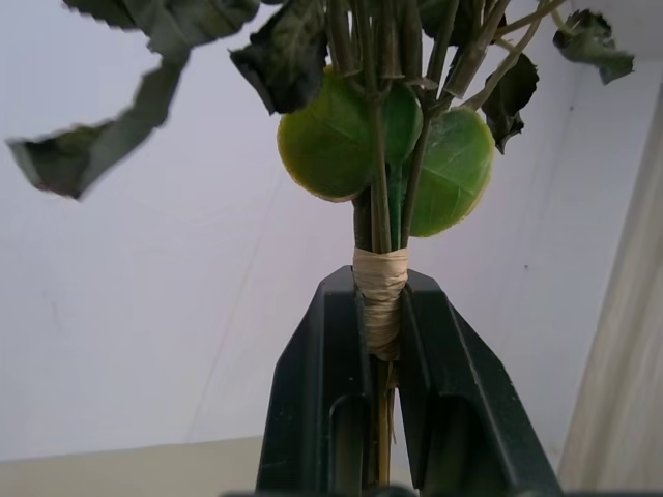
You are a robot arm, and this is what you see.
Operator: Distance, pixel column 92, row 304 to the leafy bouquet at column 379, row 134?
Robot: 20.7 inches
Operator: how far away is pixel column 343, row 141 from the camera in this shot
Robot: 3.3 inches
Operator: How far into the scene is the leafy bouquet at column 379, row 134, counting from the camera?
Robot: 3.2 inches
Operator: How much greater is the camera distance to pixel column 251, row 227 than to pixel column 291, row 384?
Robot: 23.2 inches
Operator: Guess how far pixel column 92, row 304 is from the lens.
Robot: 19.6 inches
